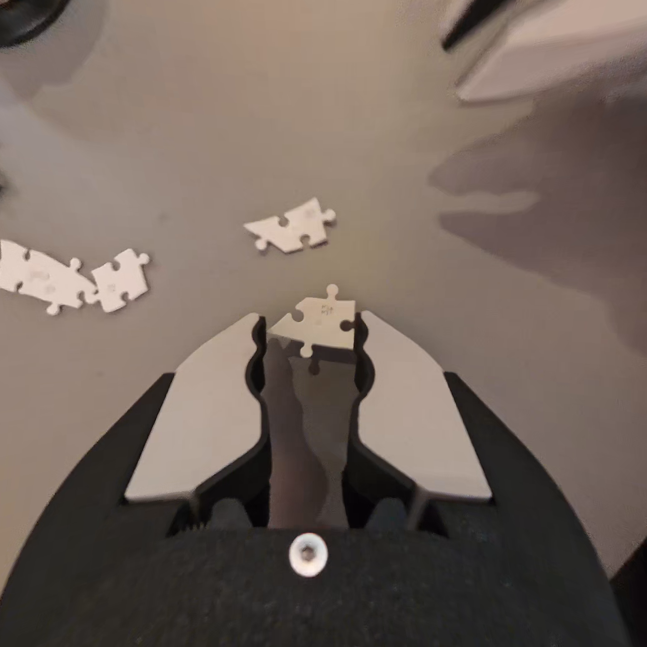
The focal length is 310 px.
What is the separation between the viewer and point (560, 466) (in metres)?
0.139

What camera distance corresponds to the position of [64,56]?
0.202 metres

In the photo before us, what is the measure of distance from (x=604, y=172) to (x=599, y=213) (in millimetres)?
21

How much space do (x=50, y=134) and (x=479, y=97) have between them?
0.789ft

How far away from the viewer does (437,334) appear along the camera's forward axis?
0.153m

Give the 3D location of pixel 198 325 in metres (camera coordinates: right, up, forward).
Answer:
(-0.068, -0.002, 0.164)

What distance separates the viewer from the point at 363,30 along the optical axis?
184 millimetres

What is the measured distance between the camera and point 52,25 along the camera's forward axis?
0.206 m

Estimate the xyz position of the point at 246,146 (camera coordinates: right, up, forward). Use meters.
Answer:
(-0.044, 0.099, 0.179)

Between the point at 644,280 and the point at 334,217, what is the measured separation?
0.148 metres

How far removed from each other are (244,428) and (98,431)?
0.447 ft

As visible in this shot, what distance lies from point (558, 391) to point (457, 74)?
0.557 feet

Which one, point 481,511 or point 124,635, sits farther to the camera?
point 481,511

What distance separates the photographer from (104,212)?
0.180 metres

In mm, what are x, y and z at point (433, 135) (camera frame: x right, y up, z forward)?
(57, 98, 171)

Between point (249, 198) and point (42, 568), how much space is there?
16.7cm

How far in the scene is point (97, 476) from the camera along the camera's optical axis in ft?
0.201

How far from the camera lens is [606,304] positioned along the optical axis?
5.88 inches

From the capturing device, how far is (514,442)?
0.235 feet
